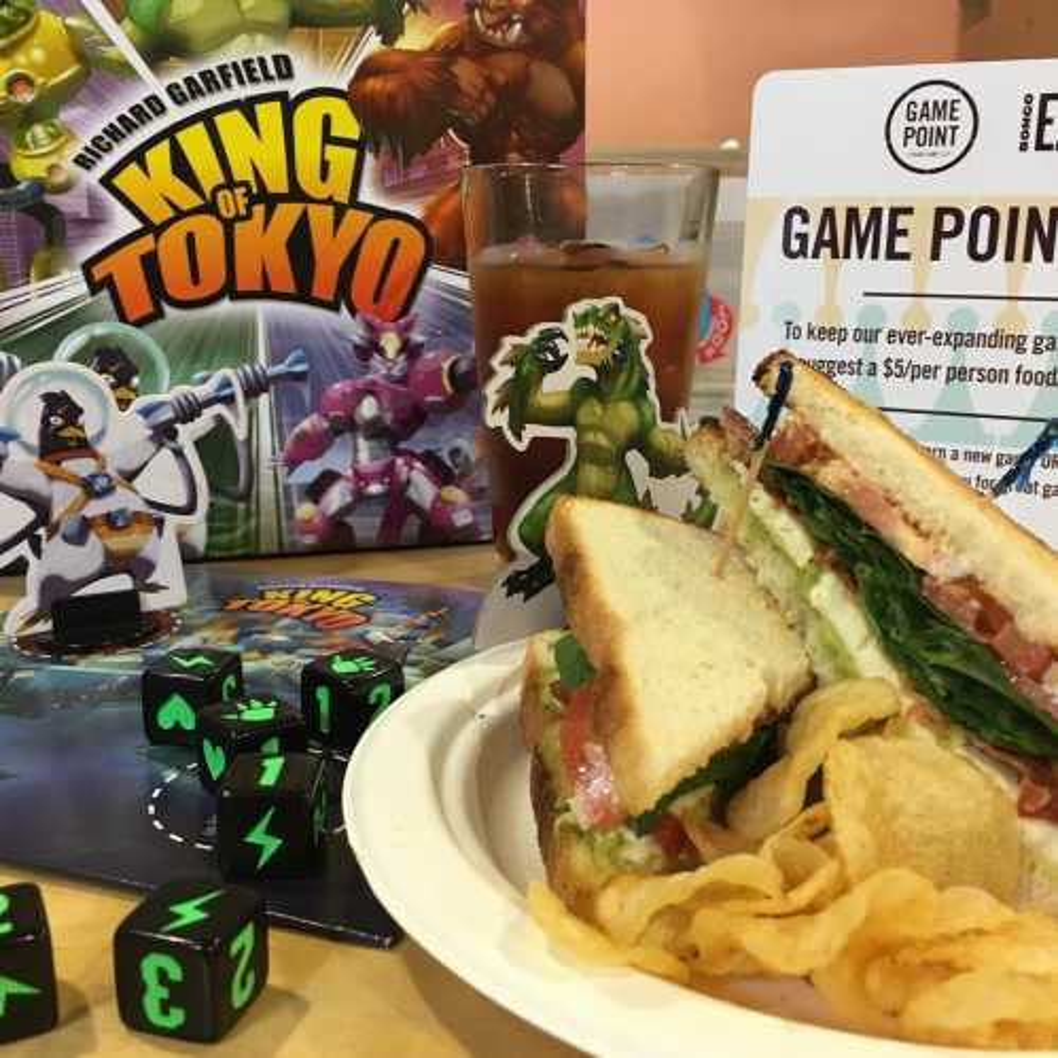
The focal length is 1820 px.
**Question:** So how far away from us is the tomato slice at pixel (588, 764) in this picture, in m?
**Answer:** 0.385

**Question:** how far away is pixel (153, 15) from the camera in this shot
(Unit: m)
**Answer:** 0.559

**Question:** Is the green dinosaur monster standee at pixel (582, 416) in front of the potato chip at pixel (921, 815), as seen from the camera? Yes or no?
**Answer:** no

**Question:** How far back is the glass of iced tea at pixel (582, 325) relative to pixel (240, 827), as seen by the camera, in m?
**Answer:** 0.107

